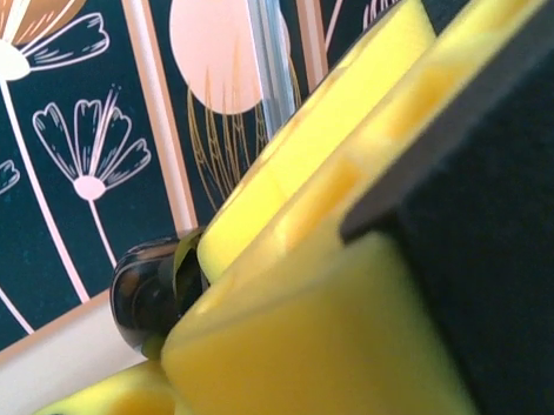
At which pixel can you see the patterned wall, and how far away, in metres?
(11,146), 0.489 metres

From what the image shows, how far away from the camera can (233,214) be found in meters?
0.082

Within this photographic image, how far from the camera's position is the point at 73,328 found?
0.565m

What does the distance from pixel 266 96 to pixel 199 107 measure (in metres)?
0.164

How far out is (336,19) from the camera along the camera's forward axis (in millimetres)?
731

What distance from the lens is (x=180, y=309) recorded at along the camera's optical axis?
70 millimetres

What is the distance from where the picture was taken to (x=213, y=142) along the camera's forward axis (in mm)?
736

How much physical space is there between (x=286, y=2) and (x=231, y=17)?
0.099 m

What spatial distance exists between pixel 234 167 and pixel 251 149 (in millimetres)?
53

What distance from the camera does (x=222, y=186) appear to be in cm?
76.1

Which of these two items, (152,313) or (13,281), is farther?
(13,281)

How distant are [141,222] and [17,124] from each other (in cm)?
20.6

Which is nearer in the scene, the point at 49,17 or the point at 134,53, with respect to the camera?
the point at 49,17

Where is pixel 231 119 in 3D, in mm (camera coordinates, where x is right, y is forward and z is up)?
(-76, 765, 146)

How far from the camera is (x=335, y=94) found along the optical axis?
8.0 cm

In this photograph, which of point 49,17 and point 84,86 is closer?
point 49,17

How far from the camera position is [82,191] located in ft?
1.841

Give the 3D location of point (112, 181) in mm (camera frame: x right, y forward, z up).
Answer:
(-212, 594, 34)
